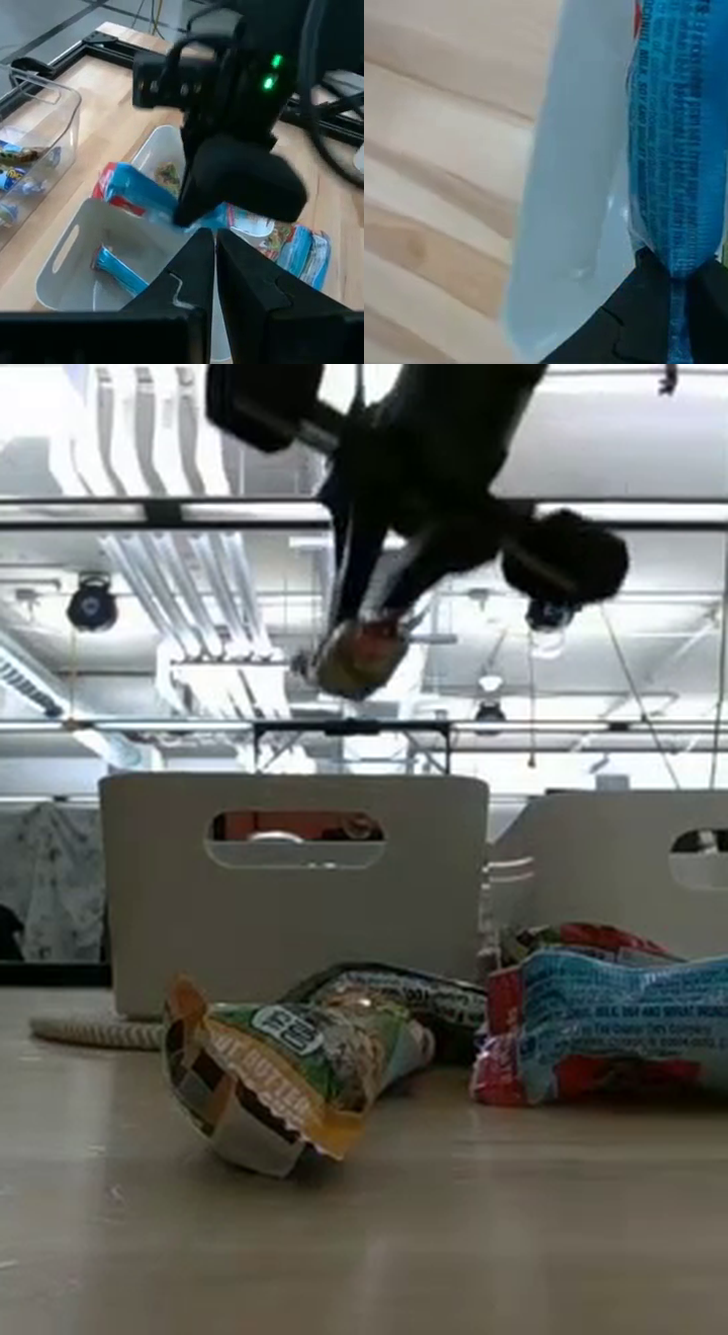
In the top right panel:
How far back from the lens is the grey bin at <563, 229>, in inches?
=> 9.1 inches
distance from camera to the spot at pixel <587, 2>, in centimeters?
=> 19.7 centimeters
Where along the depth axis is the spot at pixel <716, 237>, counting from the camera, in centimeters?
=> 8.6 centimeters
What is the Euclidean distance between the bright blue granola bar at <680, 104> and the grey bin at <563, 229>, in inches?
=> 6.1 inches
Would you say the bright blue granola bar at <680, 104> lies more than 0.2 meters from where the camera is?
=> nope
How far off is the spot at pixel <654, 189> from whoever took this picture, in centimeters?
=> 8.7 centimeters
